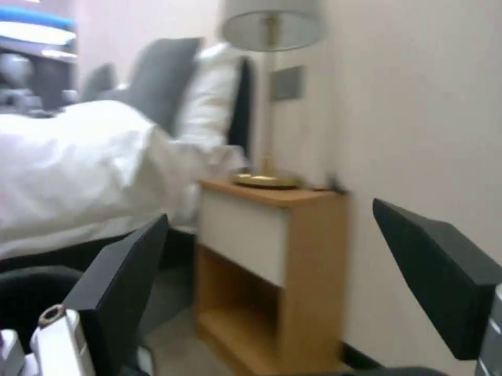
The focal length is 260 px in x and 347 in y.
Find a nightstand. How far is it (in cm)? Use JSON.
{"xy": [272, 246], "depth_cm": 62.3}
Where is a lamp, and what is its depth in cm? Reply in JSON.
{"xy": [271, 26], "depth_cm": 74.2}
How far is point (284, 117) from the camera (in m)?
1.016
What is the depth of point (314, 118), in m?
0.917
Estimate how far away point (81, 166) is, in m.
0.656
